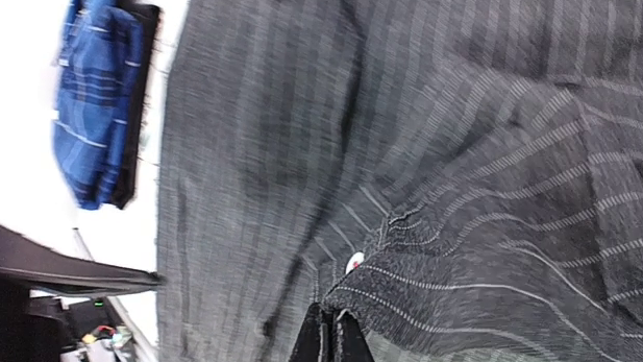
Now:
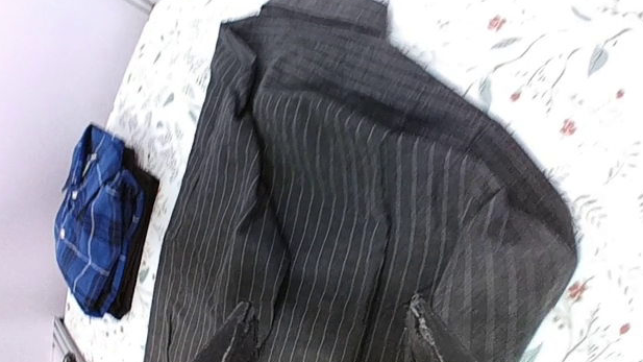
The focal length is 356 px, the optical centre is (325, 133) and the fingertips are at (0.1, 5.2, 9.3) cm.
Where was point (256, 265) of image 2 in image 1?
[303, 57]
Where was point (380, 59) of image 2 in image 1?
out of view
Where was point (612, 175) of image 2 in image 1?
out of view
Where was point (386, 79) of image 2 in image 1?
out of view
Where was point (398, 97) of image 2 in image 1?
out of view
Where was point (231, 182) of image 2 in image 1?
out of view
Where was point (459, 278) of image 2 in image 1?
out of view
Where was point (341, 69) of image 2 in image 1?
out of view
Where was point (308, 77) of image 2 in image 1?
out of view
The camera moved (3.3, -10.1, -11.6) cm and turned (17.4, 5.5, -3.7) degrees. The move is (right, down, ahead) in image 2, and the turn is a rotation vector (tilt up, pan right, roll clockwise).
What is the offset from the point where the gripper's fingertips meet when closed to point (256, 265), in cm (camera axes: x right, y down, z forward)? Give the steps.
Match in image 1: (303, 57)
Lens distortion: too large to triangulate
Depth ~ 29.1 cm
Right of the camera ~ -6.0 cm
Down from the camera ~ 11.4 cm
From the fingertips = (right, down, depth) - fingertips = (-6.0, 11.4, 29.1) - (0.1, 5.2, 9.3) = (-6.1, 6.2, 19.8) cm
Between the fingers? no
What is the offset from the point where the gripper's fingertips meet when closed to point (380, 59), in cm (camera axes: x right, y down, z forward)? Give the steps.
Match in image 1: out of view, so can't triangulate
Depth ~ 29.7 cm
Right of the camera ~ 4.7 cm
Down from the camera ~ -6.3 cm
From the fingertips = (right, down, depth) - fingertips = (4.7, -6.3, 29.7) - (0.1, 5.2, 9.3) = (4.6, -11.5, 20.4) cm
Between the fingers? no
